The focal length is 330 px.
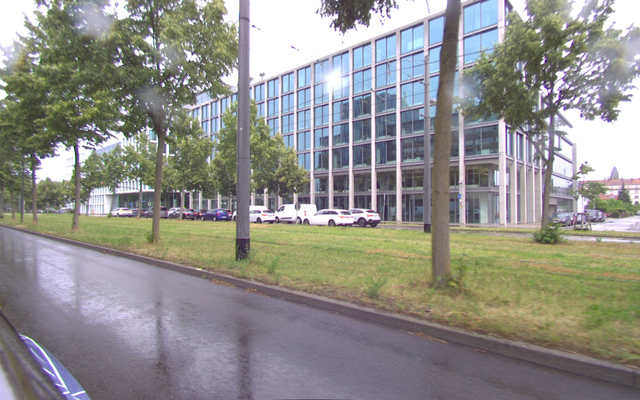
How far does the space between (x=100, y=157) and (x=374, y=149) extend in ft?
120

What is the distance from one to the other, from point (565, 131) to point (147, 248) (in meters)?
15.8

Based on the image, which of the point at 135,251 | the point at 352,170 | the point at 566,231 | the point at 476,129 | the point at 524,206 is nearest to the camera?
the point at 135,251

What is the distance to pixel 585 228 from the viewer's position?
70.1ft

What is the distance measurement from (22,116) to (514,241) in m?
22.5

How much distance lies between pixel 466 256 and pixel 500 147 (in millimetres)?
32110

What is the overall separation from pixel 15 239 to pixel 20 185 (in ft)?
64.4

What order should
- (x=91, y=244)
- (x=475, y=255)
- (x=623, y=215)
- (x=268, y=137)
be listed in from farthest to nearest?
(x=623, y=215) > (x=268, y=137) > (x=91, y=244) > (x=475, y=255)

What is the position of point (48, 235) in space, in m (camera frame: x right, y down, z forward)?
(-12.50, 1.67, 15.60)

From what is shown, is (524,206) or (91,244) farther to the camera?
(524,206)

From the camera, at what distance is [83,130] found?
16.5 metres

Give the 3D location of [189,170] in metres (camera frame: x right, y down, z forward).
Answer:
(-11.97, -2.61, 31.65)

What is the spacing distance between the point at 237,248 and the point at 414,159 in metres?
35.5

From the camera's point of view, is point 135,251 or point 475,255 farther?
point 135,251

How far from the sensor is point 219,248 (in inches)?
398

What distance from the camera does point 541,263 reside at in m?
7.14

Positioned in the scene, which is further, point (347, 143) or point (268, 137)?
point (347, 143)

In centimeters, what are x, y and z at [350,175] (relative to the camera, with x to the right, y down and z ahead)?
(506, -328, 4780)

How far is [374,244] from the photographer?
10864 millimetres

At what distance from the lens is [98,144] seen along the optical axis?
18438 millimetres

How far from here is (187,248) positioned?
9.89 metres

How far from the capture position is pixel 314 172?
5245 centimetres

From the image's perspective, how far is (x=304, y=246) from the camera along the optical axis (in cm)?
1061
